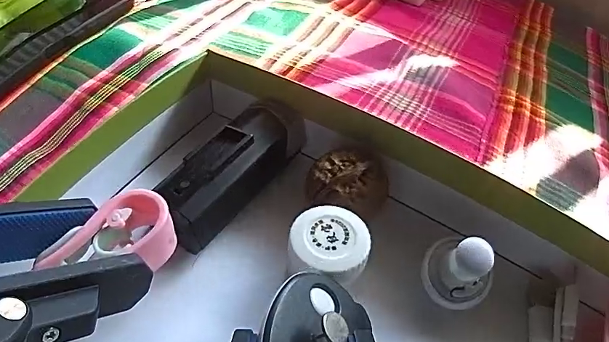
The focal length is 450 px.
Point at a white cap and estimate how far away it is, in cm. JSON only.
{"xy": [327, 237], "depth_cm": 14.4}
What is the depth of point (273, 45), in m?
0.244
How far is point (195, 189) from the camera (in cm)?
15.0
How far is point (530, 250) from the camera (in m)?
0.152
